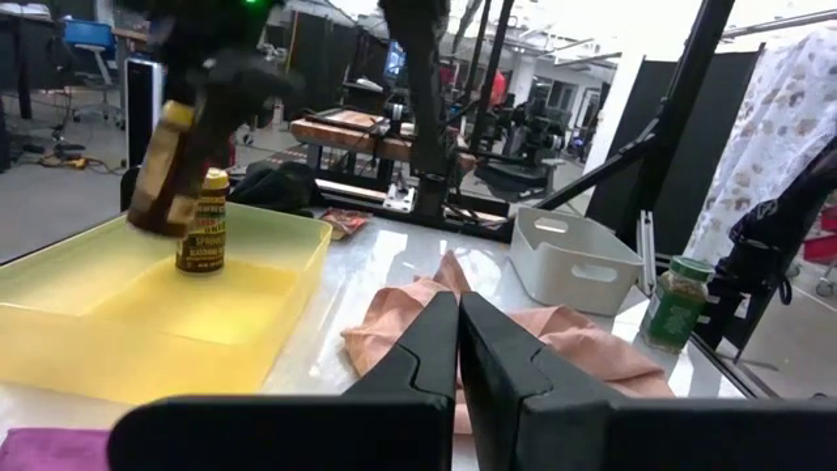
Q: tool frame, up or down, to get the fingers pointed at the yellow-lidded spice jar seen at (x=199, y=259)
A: You'd move down.
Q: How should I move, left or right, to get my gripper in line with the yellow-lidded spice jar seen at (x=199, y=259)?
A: I'm going with left.
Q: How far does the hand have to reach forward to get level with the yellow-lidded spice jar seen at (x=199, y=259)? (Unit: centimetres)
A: Still 33 cm.
